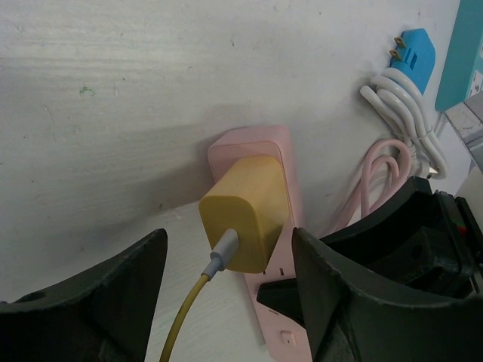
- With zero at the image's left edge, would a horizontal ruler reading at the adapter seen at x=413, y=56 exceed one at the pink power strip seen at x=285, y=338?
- yes
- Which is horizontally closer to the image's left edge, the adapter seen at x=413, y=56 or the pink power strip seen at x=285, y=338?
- the pink power strip
